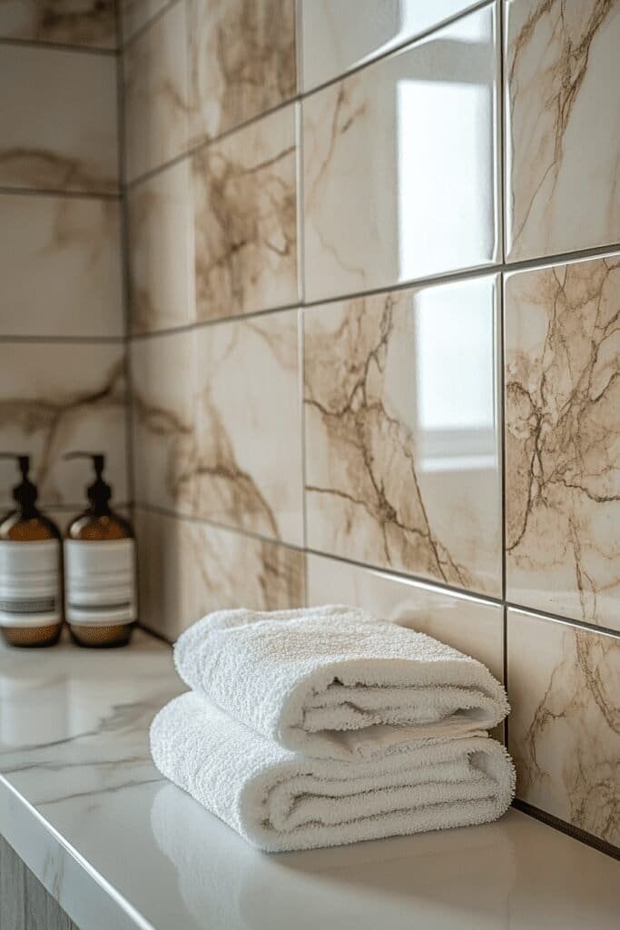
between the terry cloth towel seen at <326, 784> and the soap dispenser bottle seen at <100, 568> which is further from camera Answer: soap dispenser bottle
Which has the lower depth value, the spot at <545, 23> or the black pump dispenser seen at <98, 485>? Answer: spot at <545, 23>
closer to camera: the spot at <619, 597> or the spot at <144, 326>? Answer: spot at <619, 597>
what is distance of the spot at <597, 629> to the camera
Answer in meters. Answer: 1.31
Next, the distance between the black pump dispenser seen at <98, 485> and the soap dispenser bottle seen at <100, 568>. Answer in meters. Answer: 0.09
